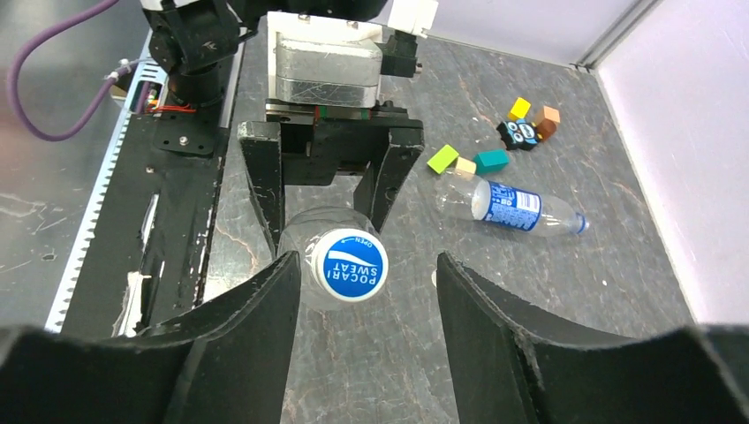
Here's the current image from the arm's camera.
Moving the center of a region of interest from the white cap at [350, 256] over to the bottle at [477, 199], is the horizontal move to the right or left? right
Reading across the image the way English is read, which one comes earlier, the white cap at [350, 256] or the bottle at [477, 199]? the white cap
